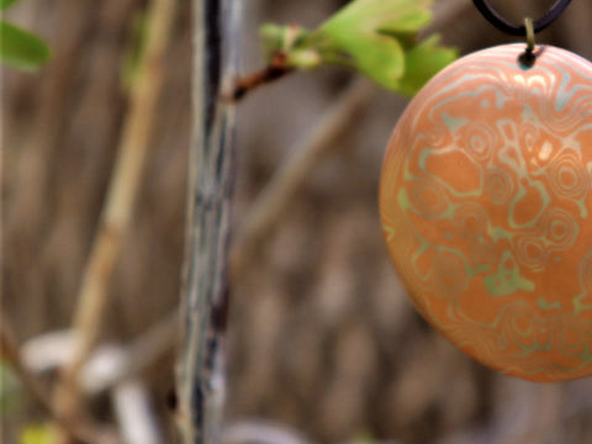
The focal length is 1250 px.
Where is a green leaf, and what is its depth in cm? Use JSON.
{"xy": [371, 36], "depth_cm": 14.7}
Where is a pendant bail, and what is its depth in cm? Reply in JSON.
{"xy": [529, 46], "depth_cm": 13.6}
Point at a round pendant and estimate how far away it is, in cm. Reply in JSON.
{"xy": [535, 213], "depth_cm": 13.4}
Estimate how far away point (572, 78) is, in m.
0.14
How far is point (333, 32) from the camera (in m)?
0.15
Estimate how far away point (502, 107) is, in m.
0.14
